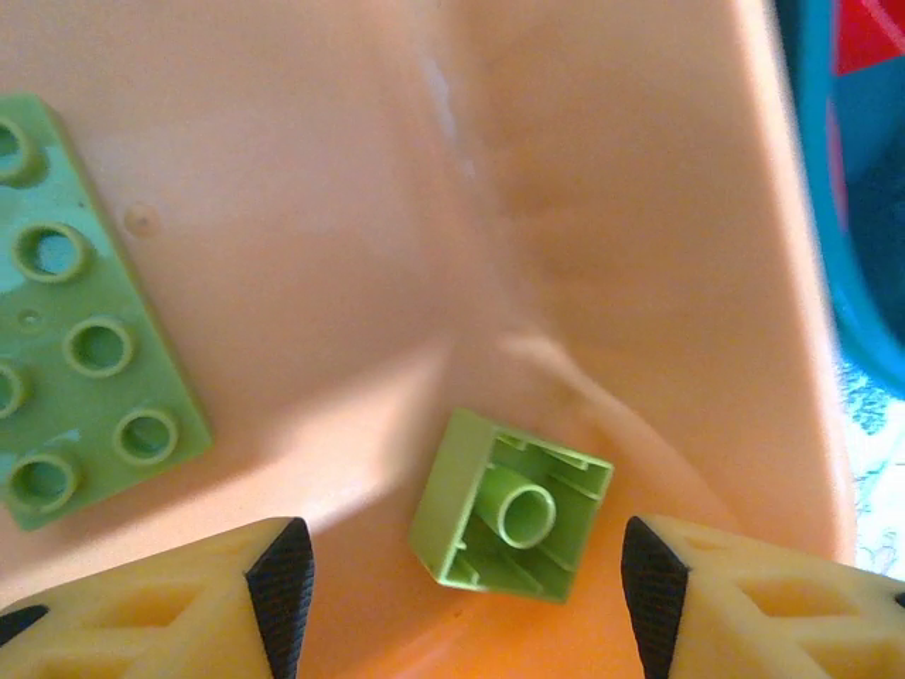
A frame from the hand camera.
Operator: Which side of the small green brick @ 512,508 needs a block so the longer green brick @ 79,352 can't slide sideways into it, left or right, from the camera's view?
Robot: Left.
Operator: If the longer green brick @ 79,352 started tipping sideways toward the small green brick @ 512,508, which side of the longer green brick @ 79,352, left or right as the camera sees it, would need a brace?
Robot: Right.
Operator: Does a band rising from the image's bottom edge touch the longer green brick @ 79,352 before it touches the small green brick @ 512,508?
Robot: No.
